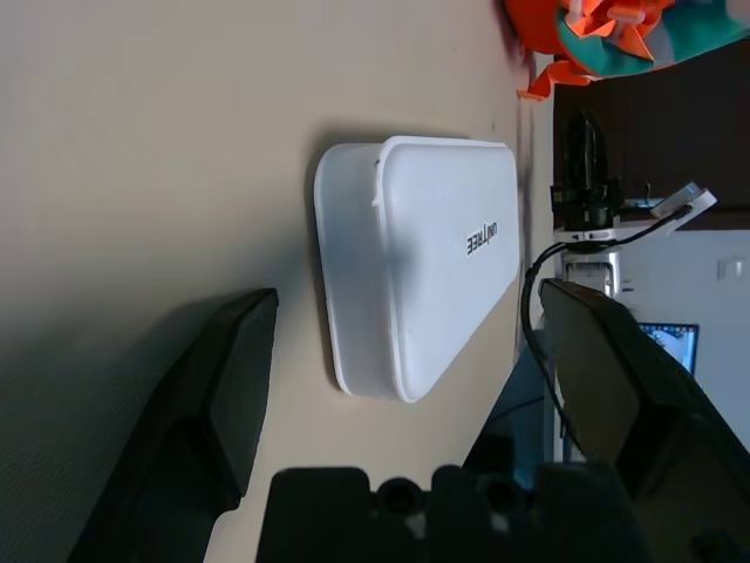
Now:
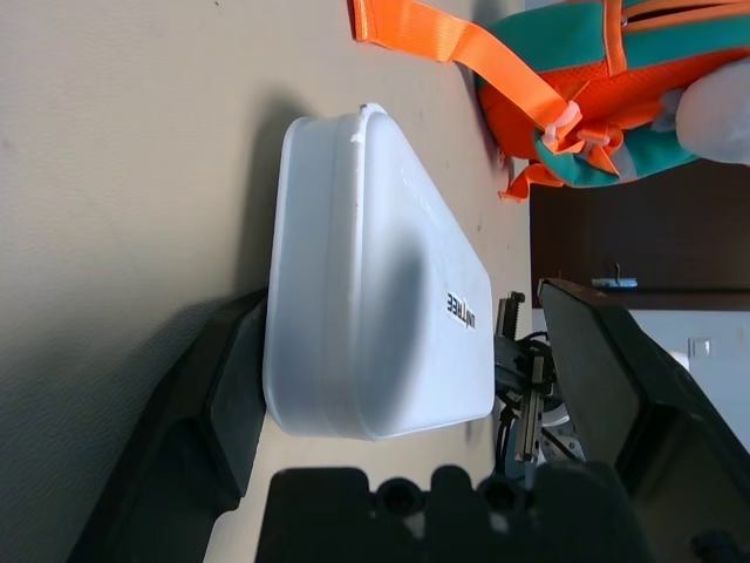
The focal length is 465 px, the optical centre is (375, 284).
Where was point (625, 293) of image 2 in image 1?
[653, 214]
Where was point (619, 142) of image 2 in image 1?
[656, 19]
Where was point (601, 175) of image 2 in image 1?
[633, 61]
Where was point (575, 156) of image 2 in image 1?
[604, 40]
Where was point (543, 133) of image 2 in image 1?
[567, 11]
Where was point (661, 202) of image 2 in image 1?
[700, 113]
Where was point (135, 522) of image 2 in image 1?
on the gripper
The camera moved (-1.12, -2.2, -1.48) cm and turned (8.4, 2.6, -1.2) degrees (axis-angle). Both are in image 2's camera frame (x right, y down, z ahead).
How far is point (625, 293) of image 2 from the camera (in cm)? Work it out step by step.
In image 1: (653, 214)
Lens distortion: small
With the camera's turn undone = (653, 214) rotated by (-8.4, -2.6, 1.2) degrees = (623, 289)
Disparity in y = 289 − 293 = -4 px, too small to triangulate
Estimated depth ≈ 225.3 cm
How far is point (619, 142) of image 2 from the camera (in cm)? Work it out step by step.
In image 1: (656, 19)
Lens distortion: small
With the camera's turn undone = (656, 19) rotated by (-8.4, -2.6, 1.2) degrees = (615, 113)
Disparity in y = 113 − 142 = -29 px
Pixels from centre = 113 − 284 = -171 px
Depth = (focal length × move down − pixels from centre × move ahead) / disparity = (465 × (-2.2) − (-171) × (-1.48)) / (-29) = (-1023 − 253.08) / (-29) = -1276.08 / (-29) = 44.0 cm
